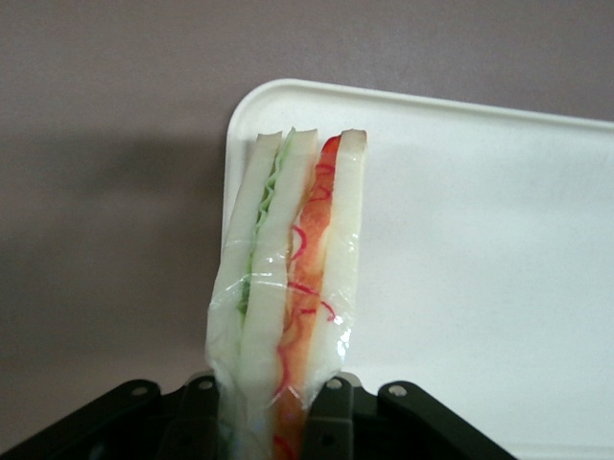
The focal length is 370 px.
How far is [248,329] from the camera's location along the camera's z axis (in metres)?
0.113

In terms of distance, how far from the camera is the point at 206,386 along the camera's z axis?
0.358ft

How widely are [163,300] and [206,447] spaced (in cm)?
17.3

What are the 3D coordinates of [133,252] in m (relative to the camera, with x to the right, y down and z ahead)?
(-0.108, 0.011, 0.228)

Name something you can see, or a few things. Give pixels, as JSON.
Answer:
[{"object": "clear-wrapped sandwich", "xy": [288, 287]}]

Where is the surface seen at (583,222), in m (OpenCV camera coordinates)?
(0.178, -0.008, 0.240)

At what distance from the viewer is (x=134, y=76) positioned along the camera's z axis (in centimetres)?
19.9

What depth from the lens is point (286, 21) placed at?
0.639ft

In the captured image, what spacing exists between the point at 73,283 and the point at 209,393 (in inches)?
6.85

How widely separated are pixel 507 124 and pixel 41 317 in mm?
312

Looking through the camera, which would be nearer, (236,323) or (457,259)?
(236,323)

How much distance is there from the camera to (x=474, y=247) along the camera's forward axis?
0.240 m

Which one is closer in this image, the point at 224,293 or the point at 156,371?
the point at 224,293

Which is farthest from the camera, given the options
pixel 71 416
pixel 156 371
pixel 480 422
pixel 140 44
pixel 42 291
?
pixel 480 422

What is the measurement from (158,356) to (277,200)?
0.576 ft

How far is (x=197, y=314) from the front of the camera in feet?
0.799

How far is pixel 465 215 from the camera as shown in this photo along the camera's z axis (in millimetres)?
233

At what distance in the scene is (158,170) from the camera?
21.4cm
